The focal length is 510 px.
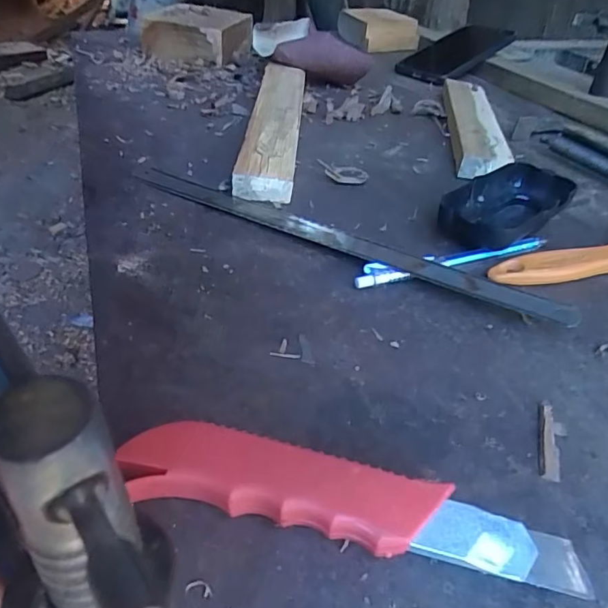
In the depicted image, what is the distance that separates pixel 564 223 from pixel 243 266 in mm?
236

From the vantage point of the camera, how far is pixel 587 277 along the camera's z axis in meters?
0.31

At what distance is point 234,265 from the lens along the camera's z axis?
296 mm

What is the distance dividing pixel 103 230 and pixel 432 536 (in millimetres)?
248

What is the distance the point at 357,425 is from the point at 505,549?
0.07m

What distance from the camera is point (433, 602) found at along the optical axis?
16.5 cm

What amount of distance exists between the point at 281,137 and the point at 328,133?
88 mm

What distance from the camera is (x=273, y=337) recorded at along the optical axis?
0.25 m

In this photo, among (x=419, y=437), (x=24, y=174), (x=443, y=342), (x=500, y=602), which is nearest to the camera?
(x=500, y=602)

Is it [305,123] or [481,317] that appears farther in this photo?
[305,123]

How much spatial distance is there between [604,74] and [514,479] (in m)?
0.57

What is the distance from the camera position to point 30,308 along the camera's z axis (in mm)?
1445

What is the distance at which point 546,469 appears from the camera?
8.05 inches

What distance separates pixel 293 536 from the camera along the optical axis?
17.6 centimetres

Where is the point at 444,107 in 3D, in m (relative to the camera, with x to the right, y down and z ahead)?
(0.145, -0.202, 0.516)

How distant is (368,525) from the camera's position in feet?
0.54

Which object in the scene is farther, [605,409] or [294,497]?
[605,409]

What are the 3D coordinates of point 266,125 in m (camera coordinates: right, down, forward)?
(-0.030, -0.144, 0.406)

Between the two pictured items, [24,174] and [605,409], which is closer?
[605,409]

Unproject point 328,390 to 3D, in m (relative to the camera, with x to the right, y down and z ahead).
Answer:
(0.011, 0.038, 0.229)

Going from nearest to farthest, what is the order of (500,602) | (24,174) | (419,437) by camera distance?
(500,602) → (419,437) → (24,174)

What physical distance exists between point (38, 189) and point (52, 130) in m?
0.60

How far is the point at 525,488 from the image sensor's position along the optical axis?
0.20 m
